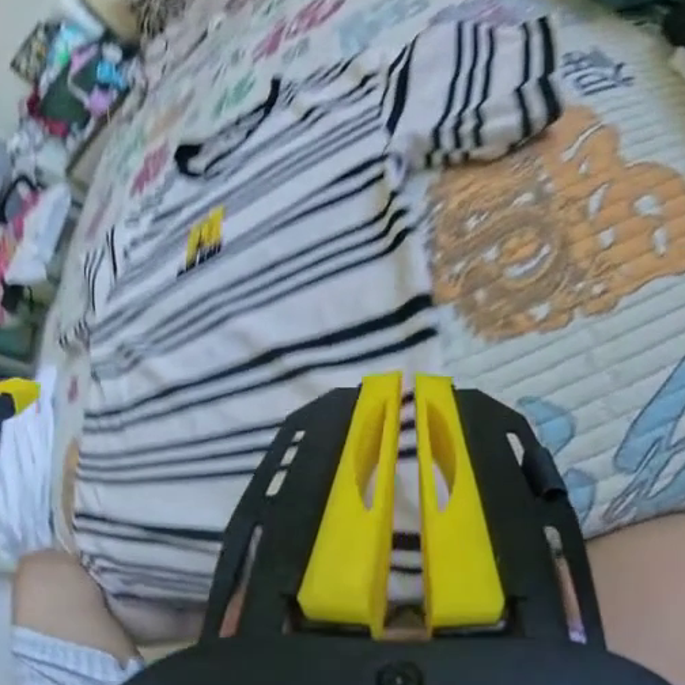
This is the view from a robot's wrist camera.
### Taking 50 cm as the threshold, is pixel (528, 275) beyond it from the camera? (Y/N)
N

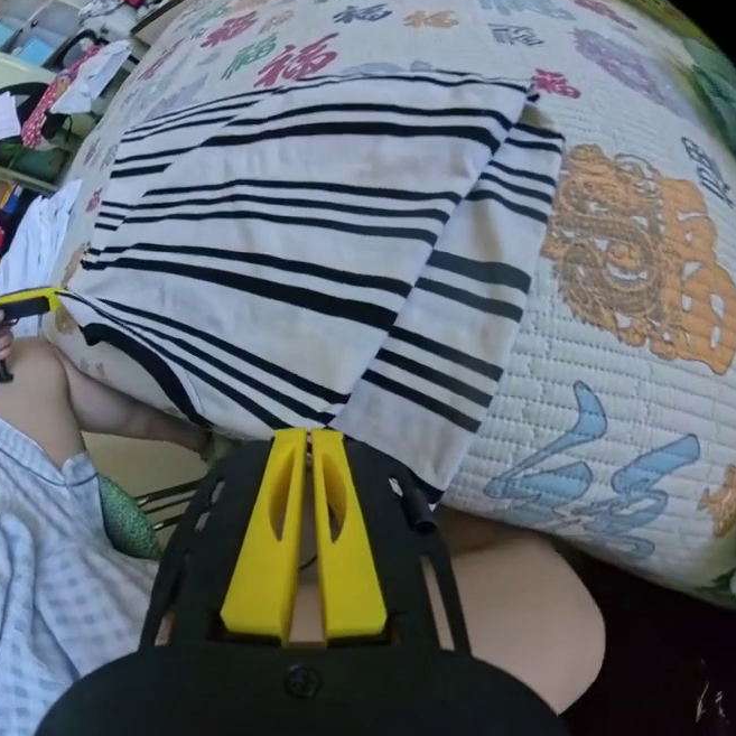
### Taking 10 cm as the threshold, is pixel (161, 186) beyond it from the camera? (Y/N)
Y

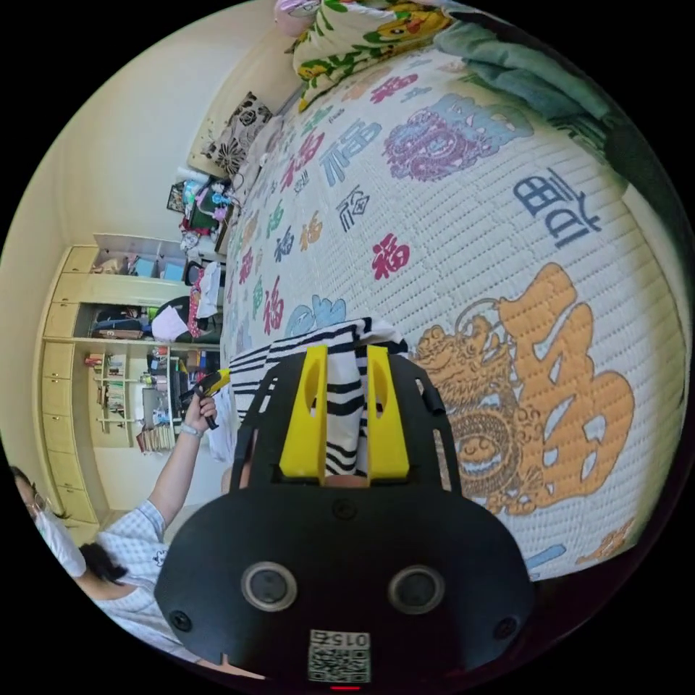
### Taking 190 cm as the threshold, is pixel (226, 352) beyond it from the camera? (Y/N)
N

